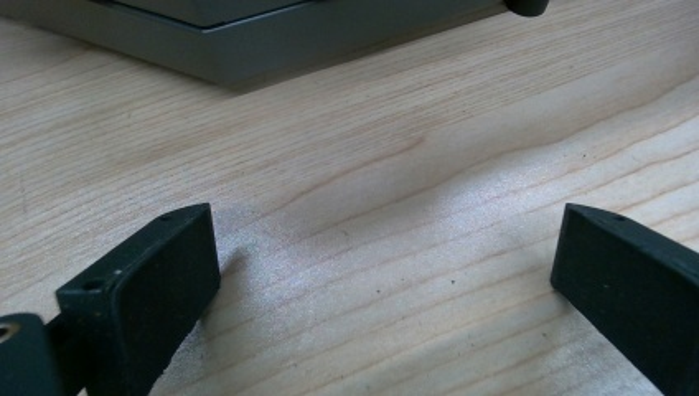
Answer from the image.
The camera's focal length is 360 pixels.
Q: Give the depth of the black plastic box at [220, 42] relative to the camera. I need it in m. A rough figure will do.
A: 0.10 m
